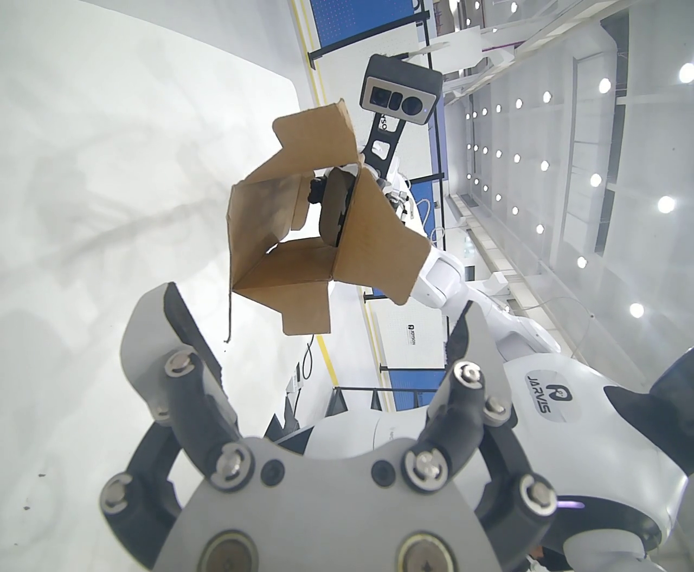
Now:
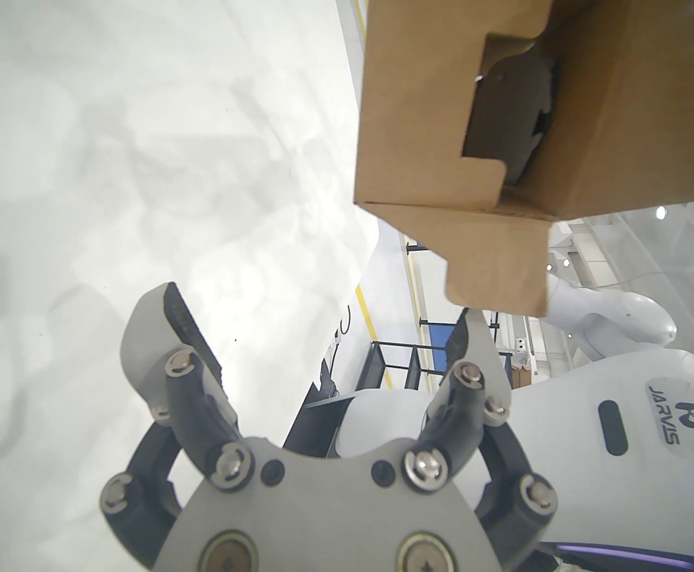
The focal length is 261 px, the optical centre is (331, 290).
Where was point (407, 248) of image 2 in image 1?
[365, 297]
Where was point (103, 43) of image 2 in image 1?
[160, 149]
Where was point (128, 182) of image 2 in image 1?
[169, 234]
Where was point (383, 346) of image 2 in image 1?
[344, 392]
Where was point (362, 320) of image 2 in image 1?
[324, 367]
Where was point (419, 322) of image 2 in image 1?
[380, 368]
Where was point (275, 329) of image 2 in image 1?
[252, 347]
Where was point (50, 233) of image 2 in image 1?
[125, 262]
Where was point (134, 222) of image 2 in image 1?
[169, 259]
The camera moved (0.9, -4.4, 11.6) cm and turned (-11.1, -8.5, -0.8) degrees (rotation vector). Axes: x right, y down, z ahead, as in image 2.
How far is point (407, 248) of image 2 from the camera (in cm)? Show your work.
Same point in image 1: (365, 297)
Lens distortion: small
Corrected for the turn = (365, 297) rotated by (11.1, 8.5, 0.8) degrees = (407, 246)
Parallax in y = 246 - 248 = -2 px, too small to triangulate
Estimated depth ≈ 347.9 cm
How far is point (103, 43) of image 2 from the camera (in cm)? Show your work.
Same point in image 1: (160, 149)
Lens distortion: too large to triangulate
Estimated depth ≈ 16.1 cm
